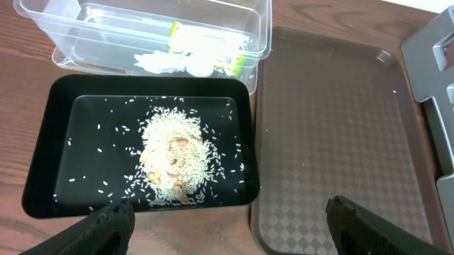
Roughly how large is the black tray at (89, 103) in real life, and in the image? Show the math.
Actual span ≈ 27.5 cm
Edges: (35, 148), (252, 134)
Span in pixels = √((252 − 35)² + (148 − 134)²) = 217 px
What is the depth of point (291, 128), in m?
0.384
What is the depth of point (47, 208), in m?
0.274
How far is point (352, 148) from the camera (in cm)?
38.8
